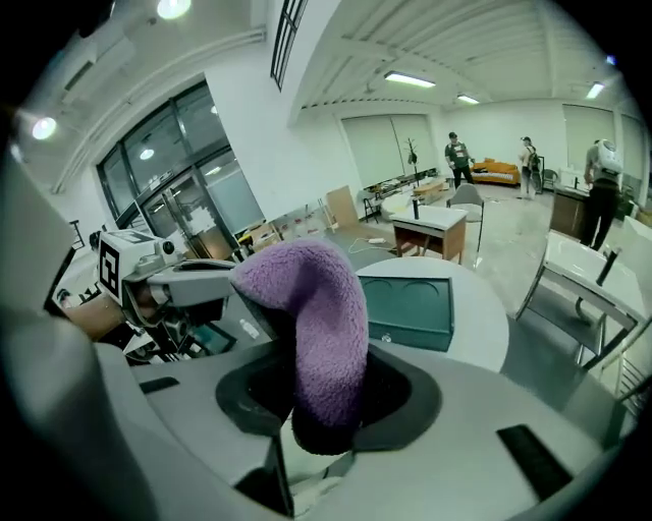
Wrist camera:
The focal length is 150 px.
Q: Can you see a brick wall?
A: nope
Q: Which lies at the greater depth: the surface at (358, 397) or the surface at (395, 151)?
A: surface at (395, 151)
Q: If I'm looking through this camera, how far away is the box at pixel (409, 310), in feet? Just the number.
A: 0.9
